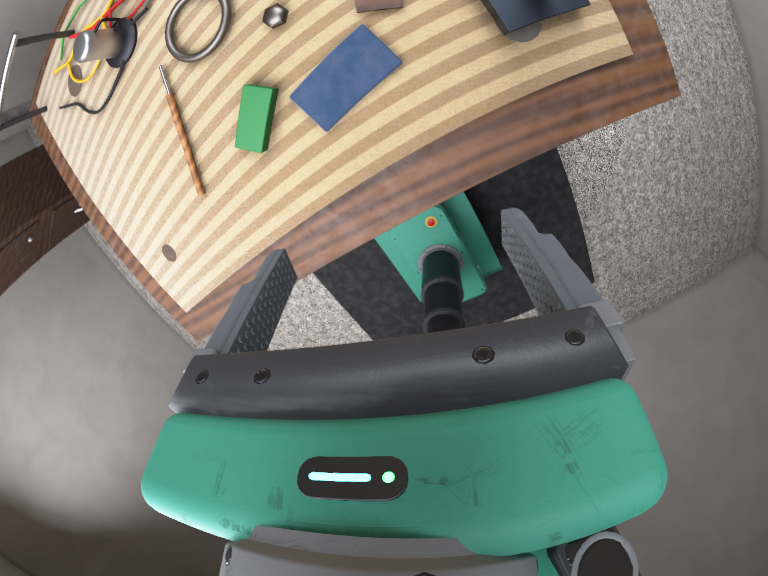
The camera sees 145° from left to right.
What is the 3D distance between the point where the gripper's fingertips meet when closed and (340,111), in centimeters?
52.7

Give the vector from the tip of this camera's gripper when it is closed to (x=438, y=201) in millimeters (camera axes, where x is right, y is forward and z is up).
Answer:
(120, 515, 175)

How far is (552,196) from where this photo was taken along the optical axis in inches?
50.12

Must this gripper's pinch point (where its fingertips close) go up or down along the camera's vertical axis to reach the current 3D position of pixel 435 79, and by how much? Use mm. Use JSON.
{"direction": "up", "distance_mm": 387}

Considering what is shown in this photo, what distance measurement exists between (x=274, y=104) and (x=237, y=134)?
0.353 feet

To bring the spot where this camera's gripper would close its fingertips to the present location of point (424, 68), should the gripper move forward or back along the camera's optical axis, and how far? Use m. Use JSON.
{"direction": "forward", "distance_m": 0.332}

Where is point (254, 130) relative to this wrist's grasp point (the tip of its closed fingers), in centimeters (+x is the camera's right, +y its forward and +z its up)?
(-28.5, 40.7, 32.0)

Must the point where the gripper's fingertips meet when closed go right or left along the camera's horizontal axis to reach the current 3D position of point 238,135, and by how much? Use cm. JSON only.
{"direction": "left", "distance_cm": 32.9}

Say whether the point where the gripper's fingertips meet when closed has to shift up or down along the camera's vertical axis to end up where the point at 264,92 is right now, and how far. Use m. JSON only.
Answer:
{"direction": "up", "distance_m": 0.383}

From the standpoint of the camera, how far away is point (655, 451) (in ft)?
0.10

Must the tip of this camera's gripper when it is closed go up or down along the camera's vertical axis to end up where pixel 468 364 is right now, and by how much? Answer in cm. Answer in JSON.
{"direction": "down", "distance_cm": 3.7}

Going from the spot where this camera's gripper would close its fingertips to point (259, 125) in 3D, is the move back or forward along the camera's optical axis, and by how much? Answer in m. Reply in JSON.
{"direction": "forward", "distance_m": 0.400}

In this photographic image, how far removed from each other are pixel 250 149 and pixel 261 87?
144 millimetres

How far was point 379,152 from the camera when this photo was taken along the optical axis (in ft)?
1.98

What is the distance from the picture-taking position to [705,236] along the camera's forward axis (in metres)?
1.17

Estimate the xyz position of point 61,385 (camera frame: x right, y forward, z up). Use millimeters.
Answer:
(-2327, 1215, -704)

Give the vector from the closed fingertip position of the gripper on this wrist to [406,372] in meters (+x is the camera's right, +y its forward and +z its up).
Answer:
(0.000, -0.091, -0.039)

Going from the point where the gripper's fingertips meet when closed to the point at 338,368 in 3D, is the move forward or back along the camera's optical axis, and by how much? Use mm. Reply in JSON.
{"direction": "back", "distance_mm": 87}

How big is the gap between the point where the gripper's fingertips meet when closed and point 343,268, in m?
1.55

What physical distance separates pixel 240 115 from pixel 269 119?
0.07m
